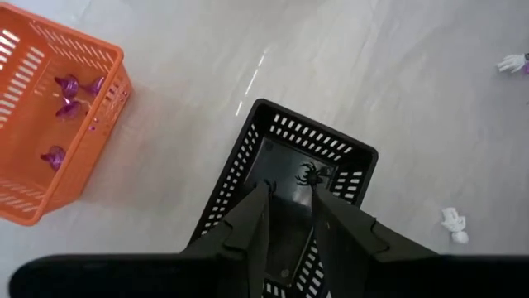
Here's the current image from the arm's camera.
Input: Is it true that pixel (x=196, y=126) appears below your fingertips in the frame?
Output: No.
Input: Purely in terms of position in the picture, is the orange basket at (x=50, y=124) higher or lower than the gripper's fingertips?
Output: The orange basket at (x=50, y=124) is higher in the picture.
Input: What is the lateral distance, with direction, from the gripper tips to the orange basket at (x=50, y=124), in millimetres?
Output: Roughly 221 millimetres to the left.
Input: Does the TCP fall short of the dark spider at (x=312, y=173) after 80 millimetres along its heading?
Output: Yes.
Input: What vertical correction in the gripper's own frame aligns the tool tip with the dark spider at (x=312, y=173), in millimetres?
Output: The up/down move of the end effector in its own frame that lines it up with the dark spider at (x=312, y=173) is 56 millimetres down.
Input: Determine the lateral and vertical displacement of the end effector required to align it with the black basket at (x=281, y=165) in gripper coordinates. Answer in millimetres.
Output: You'd move 4 millimetres to the right and 49 millimetres down.
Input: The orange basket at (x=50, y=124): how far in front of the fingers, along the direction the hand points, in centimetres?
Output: 15.3 centimetres or so.
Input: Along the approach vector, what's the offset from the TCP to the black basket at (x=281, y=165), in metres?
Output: Around 0.149 metres forward.
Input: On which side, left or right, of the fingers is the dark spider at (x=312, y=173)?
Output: Right, that's it.
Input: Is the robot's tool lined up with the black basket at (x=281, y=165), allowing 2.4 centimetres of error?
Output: No.
